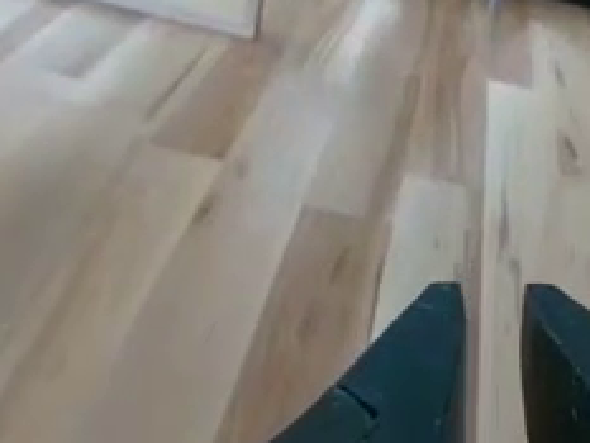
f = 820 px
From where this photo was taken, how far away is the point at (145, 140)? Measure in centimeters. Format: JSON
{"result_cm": 42.5}

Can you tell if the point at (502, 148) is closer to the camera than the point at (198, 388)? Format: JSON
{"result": false}

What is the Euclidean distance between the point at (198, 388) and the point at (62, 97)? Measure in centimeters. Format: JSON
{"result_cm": 20.8}

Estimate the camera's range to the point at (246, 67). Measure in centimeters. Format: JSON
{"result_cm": 50.7}

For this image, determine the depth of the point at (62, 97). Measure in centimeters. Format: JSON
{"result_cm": 44.4}

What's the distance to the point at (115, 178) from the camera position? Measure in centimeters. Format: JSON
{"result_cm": 39.6}

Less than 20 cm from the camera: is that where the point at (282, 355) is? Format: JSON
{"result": false}

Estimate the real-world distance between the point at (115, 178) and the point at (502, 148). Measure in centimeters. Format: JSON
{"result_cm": 21.8}

